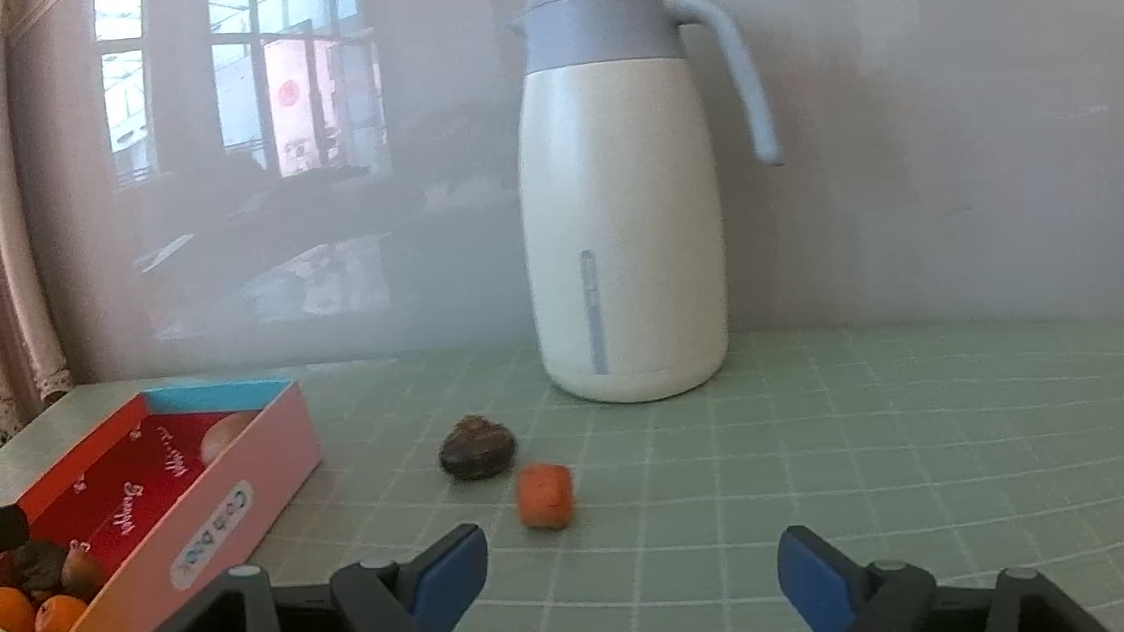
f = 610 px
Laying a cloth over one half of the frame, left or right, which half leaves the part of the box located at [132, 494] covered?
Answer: Left
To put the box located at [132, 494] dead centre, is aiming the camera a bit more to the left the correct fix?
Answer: Yes
